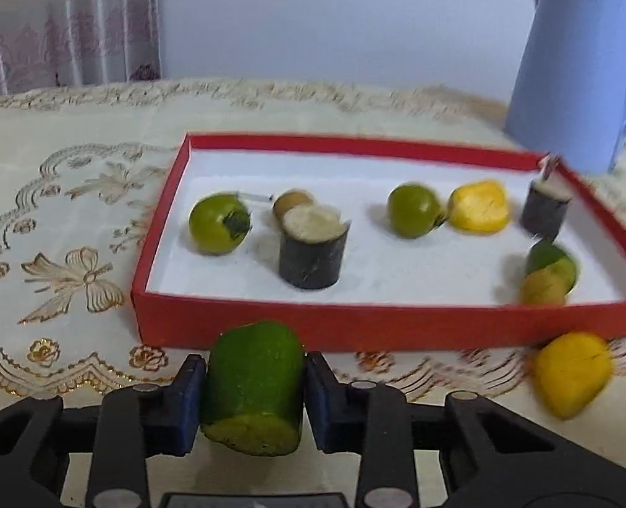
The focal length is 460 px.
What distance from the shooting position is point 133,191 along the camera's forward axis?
318 millimetres

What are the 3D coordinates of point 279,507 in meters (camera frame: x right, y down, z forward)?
(-0.004, 0.037, 0.060)

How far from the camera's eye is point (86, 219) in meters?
0.283

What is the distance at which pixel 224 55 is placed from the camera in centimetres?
118.3

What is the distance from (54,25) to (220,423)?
1109 millimetres

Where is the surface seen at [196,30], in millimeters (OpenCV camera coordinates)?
(-309, -626, 1155)

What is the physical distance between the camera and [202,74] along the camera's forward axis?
4.010 feet

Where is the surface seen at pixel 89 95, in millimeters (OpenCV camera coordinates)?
(-275, -201, 507)

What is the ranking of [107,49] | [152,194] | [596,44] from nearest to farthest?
[152,194] → [596,44] → [107,49]

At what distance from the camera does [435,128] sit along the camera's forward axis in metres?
0.502

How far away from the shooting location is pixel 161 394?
99 mm

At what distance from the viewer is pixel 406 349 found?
0.217 m

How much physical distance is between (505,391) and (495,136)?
38.7cm

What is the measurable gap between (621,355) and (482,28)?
1.041 m

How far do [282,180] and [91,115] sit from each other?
0.830 ft

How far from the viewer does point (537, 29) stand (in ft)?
1.467

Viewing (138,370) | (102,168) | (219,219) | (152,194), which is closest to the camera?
(138,370)

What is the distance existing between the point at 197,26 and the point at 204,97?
31.64 inches

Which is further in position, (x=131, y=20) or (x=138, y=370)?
(x=131, y=20)

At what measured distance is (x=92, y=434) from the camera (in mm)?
84

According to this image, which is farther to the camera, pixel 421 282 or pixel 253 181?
pixel 253 181

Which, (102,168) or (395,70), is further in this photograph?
(395,70)

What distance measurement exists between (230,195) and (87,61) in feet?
3.438
